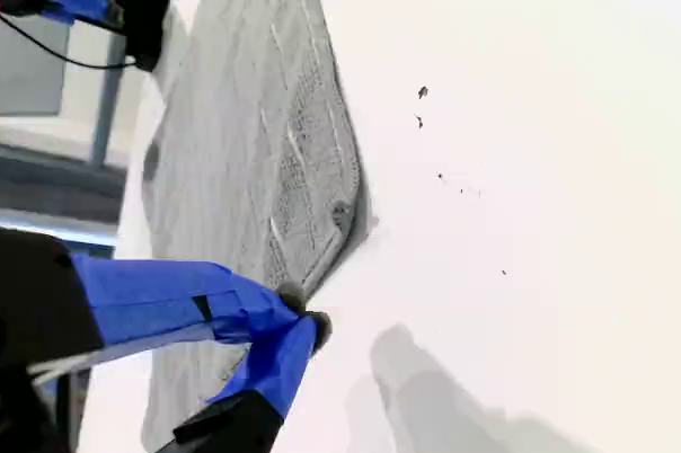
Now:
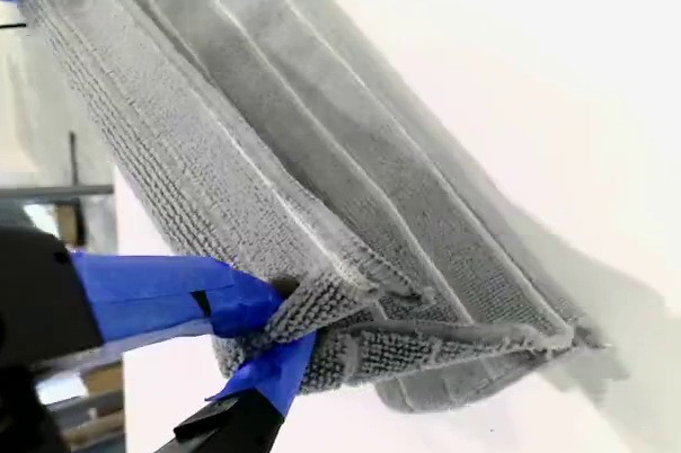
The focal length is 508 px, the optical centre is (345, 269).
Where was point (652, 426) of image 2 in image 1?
out of view
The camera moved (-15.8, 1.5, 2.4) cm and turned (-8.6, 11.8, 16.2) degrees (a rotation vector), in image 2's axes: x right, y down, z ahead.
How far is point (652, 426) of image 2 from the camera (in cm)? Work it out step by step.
In image 1: out of view, so can't triangulate
Depth by eye ~ 18.7 cm
